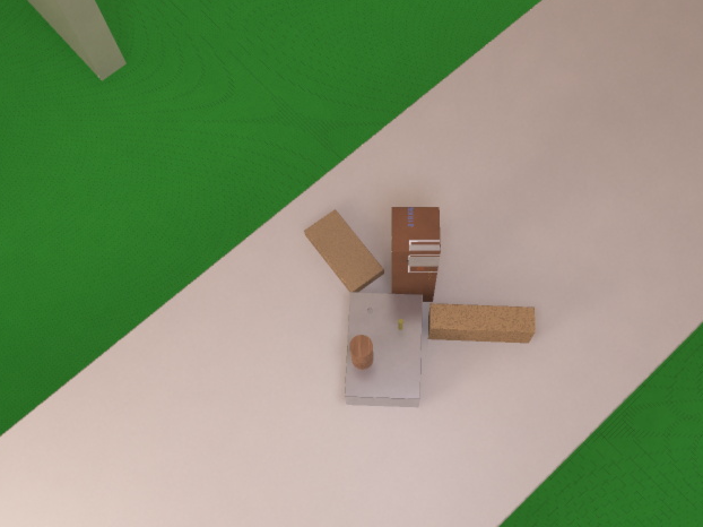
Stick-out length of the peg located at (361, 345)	62 mm
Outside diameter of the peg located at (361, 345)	28 mm
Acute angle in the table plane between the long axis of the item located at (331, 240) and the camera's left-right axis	54°
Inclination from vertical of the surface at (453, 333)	2°
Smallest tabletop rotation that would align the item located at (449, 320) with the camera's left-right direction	3°
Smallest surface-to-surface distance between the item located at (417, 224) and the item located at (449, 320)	19 mm
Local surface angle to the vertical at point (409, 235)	90°
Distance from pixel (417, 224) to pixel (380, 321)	163 mm
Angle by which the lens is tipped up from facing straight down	21°
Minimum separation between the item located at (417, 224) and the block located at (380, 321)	5 mm
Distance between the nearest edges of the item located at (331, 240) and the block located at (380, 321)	11 mm
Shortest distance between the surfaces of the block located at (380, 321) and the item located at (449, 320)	10 mm
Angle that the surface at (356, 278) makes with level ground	1°
